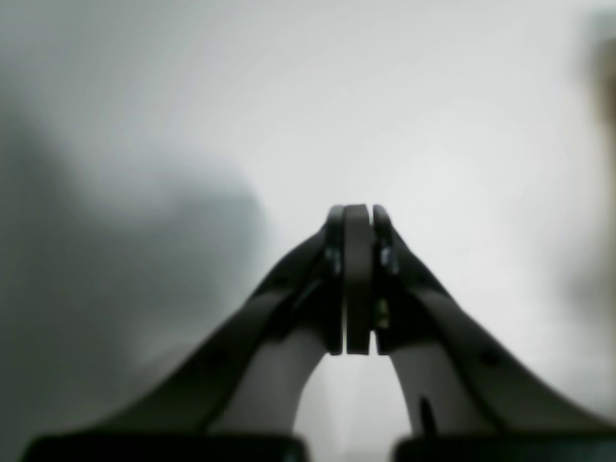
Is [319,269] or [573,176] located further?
[573,176]

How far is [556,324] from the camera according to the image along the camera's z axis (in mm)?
170

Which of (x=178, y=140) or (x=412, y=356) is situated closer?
(x=412, y=356)

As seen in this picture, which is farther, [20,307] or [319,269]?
[20,307]

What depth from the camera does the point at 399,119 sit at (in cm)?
19.1

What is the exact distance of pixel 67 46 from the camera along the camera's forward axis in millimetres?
207

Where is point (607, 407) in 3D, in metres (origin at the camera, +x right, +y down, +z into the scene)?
(0.157, 0.093, 0.161)

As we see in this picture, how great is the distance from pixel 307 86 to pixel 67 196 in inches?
5.37

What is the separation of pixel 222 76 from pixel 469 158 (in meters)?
0.143

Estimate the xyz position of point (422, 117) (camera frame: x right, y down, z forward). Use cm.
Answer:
(6.4, -6.4, 19.0)

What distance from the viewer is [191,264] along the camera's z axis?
0.188 metres

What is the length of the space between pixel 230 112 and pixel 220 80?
0.064 ft

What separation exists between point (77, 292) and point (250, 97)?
133 mm

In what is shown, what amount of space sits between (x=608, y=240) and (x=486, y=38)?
0.133 meters

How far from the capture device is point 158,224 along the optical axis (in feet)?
0.626

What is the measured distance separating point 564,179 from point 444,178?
0.218 ft

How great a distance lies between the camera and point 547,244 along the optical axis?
0.574ft

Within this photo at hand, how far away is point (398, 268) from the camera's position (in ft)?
0.274

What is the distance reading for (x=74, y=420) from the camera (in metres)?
0.181

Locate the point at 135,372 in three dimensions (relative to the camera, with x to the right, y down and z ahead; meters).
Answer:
(-0.083, 0.070, 0.182)

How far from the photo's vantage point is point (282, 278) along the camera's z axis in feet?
0.276
